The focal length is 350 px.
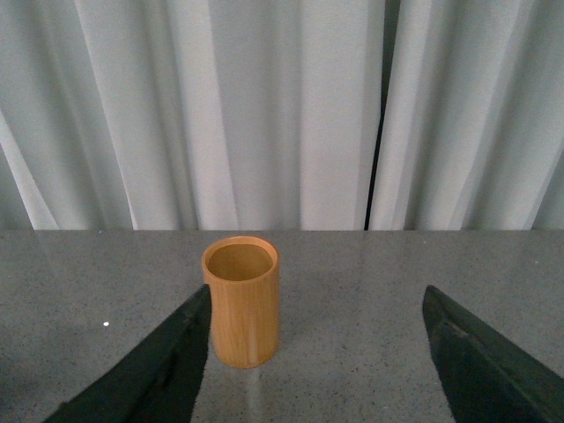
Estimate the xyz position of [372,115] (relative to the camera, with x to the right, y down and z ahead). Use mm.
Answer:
(143, -160, 559)

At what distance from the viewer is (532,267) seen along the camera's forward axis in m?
0.561

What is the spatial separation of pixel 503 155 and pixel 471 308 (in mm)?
319

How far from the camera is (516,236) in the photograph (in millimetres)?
639

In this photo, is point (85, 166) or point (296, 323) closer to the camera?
point (296, 323)

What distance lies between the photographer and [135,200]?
2.081ft

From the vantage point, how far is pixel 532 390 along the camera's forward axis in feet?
0.205

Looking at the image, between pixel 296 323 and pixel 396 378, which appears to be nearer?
pixel 396 378

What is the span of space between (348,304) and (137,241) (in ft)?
1.282

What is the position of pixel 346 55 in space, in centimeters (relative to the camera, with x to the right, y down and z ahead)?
(9.1, -22.9, 49.6)

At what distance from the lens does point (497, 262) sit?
1.887 feet

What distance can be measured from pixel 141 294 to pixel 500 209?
667 millimetres

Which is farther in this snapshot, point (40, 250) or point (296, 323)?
point (40, 250)

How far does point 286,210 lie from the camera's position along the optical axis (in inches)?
27.19

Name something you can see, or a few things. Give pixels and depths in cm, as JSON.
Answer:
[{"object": "holder", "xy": [242, 300], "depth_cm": 33.8}]

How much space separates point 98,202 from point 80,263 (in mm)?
166

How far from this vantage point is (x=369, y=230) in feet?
2.174

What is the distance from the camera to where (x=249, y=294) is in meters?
0.340
